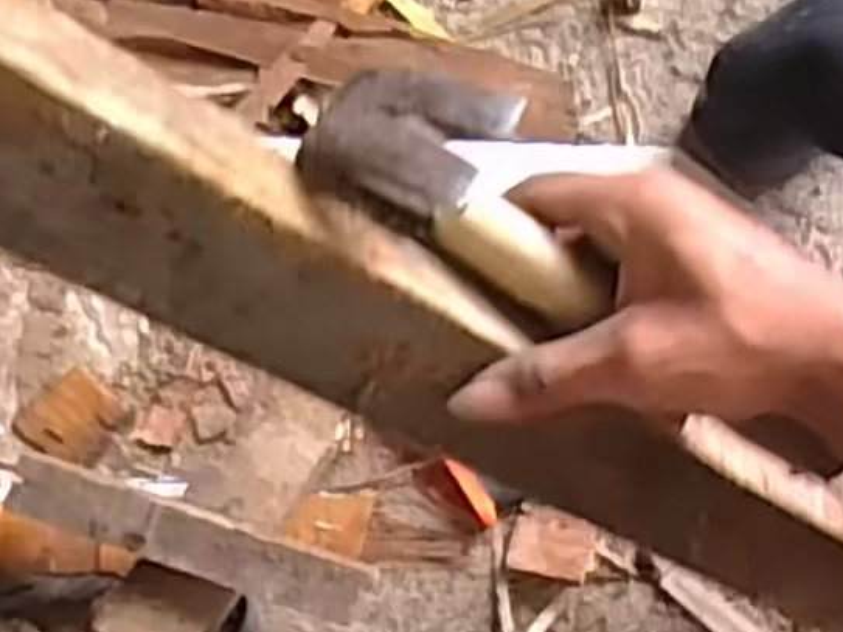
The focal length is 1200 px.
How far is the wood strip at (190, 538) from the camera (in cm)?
67.4
